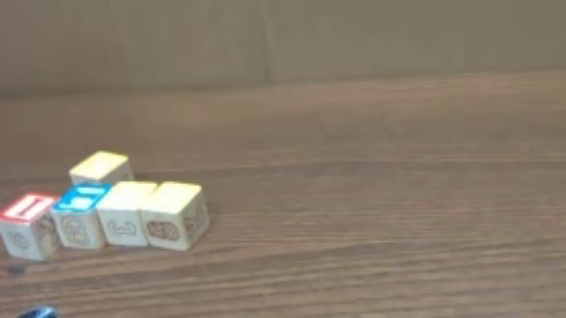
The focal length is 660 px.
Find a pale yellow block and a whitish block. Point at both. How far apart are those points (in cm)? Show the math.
Pale yellow block: at (119, 206), depth ≈ 41.9 cm
Whitish block: at (25, 221), depth ≈ 41.3 cm
Gap in the image plane ≈ 5.8 cm
Depth gap = 41.9 - 41.3 = 0.6 cm
Straight-line distance = √(gap in the image plane² + depth gap²) = √(5.8² + 0.6²) = 5.8 cm
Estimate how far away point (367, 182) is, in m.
0.47
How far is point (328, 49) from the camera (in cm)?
63.2
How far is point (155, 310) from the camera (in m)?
0.37
